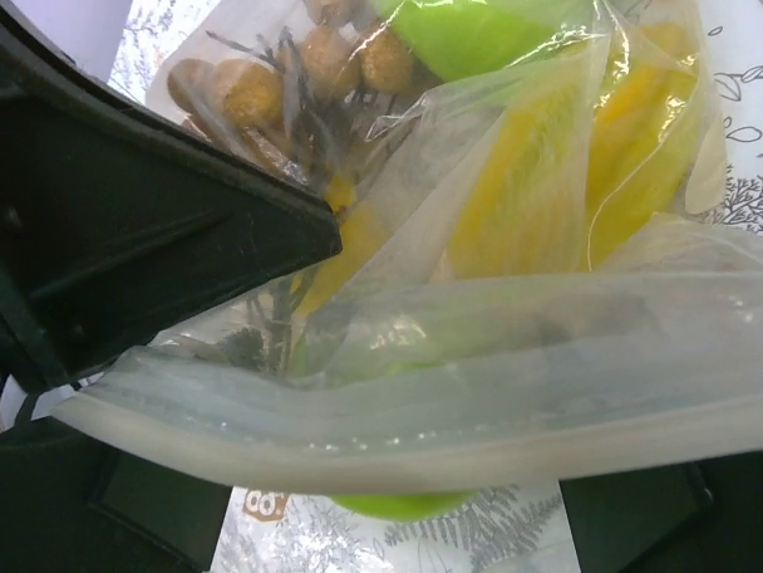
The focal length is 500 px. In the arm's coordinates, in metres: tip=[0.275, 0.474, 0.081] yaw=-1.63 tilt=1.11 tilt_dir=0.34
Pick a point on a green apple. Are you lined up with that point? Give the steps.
Green apple: at (447, 13)
Going straight down, the gripper lands at: (492, 336)
Gap right in the picture ≈ 0.019 m (measured in the arm's xy plane; from this camera angle, the point appears left of the landing spot)
Gap up in the picture ≈ 0.096 m
Picture right, in the arm's axes = (cos(yaw), sin(yaw)) = (cos(-1.63), sin(-1.63)) = (-0.059, -0.998)
Picture up, in the arm's axes = (-sin(yaw), cos(yaw)) = (0.998, -0.059)
Move = gap right × picture right + gap up × picture up = 0.019 × (-0.059, -0.998) + 0.096 × (0.998, -0.059) = (0.095, -0.025) m
New position = tip + move = (0.275, 0.474) + (0.095, -0.025) = (0.370, 0.449) m
Length of the move = √(0.095² + (-0.025)²) = 0.098 m
Lined up (within 0.02 m)? 0.098 ≥ 0.02, so no
